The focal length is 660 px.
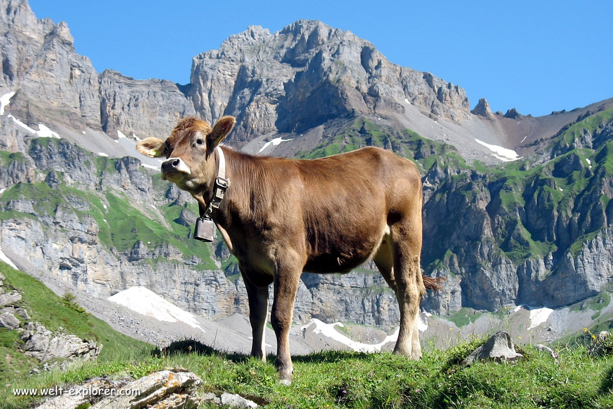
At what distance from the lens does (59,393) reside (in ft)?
29.8

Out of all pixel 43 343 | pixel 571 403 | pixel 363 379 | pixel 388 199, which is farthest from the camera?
pixel 43 343

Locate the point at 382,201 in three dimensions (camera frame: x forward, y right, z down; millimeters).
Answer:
(13125, 1502, -56)

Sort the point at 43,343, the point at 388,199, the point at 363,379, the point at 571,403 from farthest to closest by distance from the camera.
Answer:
the point at 43,343 > the point at 388,199 > the point at 363,379 > the point at 571,403

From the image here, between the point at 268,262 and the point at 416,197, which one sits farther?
the point at 416,197

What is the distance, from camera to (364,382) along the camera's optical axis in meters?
10.7

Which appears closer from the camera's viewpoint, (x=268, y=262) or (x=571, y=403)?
(x=571, y=403)

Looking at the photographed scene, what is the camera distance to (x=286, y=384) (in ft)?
35.2

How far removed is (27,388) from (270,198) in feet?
15.9

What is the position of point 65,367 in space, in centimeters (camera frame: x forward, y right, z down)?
(1120, -408, 275)

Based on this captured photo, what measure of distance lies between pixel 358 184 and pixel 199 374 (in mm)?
4804

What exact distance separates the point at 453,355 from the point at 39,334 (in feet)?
71.6

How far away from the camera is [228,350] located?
12.9m

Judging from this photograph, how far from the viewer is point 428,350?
1448 centimetres

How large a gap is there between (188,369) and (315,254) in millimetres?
3128

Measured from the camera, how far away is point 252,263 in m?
11.6

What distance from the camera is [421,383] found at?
33.0 ft

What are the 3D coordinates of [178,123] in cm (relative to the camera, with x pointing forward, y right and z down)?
(1192, -231, -145)

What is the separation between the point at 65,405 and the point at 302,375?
421 cm

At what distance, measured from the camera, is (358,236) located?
41.1ft

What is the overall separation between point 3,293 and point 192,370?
78.6ft

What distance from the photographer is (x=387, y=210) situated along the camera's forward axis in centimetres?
1336

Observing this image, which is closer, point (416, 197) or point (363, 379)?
point (363, 379)
